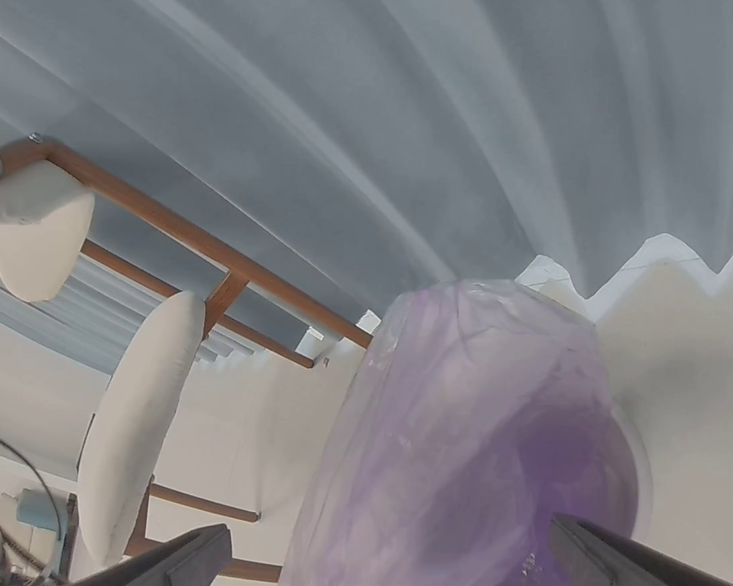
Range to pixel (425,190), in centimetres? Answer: 46.0 cm.
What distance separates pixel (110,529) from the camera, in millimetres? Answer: 256 mm.
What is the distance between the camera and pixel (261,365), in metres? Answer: 1.105 m.
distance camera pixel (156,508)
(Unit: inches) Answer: 44.4 in.
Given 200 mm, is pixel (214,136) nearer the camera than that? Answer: No.
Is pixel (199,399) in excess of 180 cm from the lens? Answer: No.
